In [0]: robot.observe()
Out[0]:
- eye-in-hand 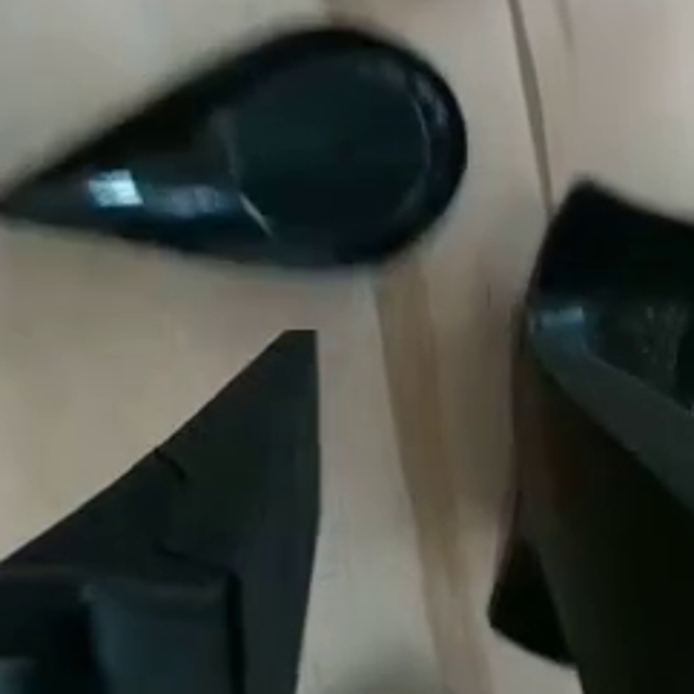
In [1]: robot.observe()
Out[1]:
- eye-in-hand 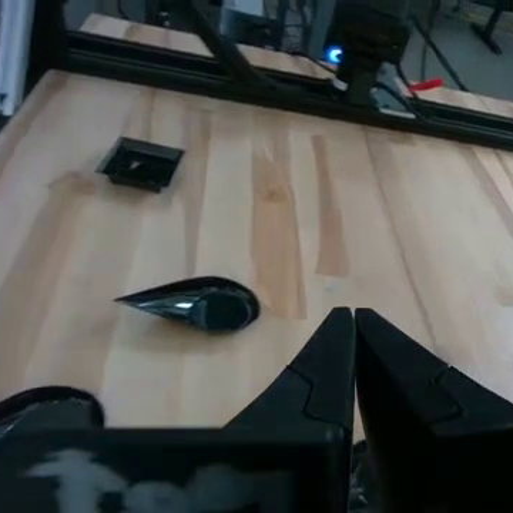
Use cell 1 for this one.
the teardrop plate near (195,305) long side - 3.6in.
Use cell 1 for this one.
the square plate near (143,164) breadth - 2.4in.
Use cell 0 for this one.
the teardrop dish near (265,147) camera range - 6.9in.
